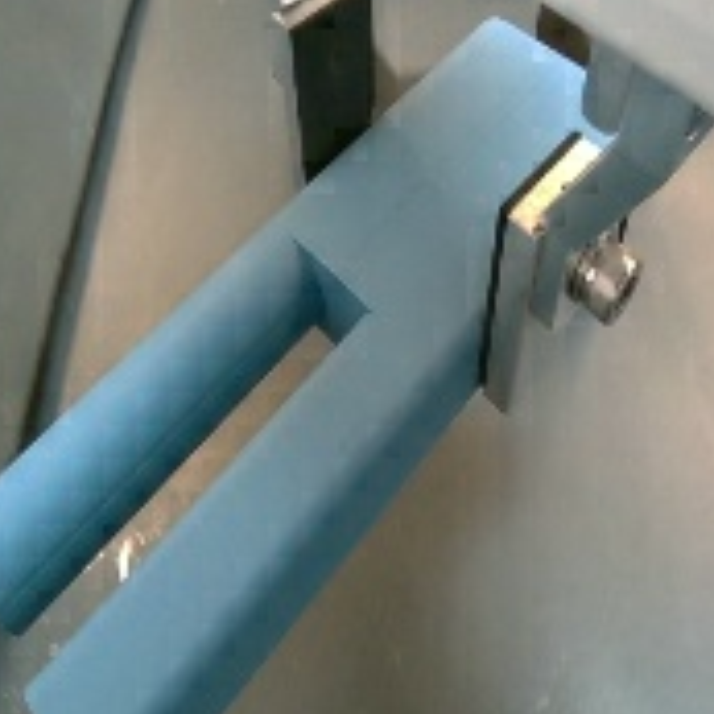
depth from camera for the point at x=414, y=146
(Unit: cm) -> 15.6 cm
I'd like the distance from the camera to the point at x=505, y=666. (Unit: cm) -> 19.2 cm
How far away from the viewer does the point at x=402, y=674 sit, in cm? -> 19.3 cm
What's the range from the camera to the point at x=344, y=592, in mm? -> 208 mm
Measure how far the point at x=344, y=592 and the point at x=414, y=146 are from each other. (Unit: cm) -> 11.0 cm
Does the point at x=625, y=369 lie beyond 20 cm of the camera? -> Yes
